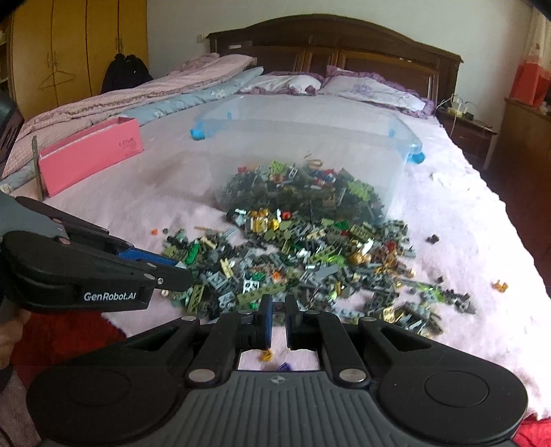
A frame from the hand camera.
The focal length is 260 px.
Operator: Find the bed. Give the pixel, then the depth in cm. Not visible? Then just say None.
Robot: (465, 220), 36.6 cm
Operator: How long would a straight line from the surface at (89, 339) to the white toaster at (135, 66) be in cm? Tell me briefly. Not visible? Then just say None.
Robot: None
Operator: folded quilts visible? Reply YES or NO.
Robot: YES.
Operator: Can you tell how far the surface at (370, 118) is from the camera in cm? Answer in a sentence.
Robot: As far as I can tell, the surface at (370, 118) is 37.4 cm from the camera.
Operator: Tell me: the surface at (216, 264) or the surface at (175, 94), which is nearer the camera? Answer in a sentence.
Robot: Looking at the surface at (216, 264) and the surface at (175, 94), the camera sits closer to the surface at (216, 264).
